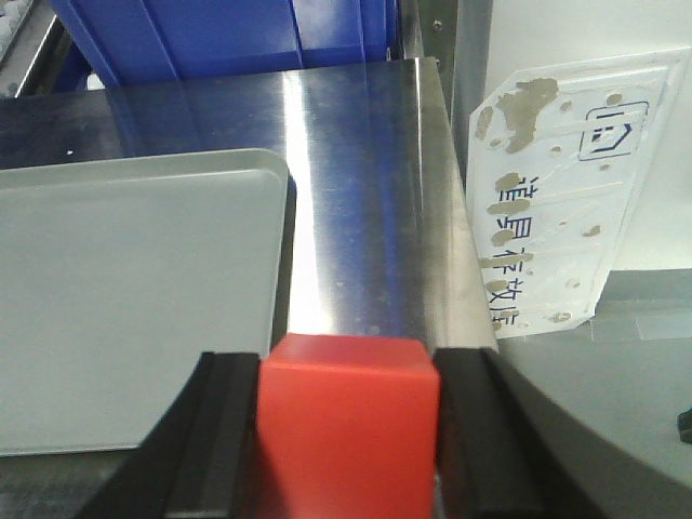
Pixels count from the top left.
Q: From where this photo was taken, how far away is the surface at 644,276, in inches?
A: Somewhere near 45.1 in.
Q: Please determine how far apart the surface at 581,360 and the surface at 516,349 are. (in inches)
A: About 5.2 in apart.
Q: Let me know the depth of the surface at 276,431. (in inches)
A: Somewhere near 3.8 in.
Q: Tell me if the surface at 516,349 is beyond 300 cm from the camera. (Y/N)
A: N
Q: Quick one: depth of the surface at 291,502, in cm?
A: Somewhere near 9.7 cm.
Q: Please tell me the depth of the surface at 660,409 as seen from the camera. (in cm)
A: It's 105.5 cm away.
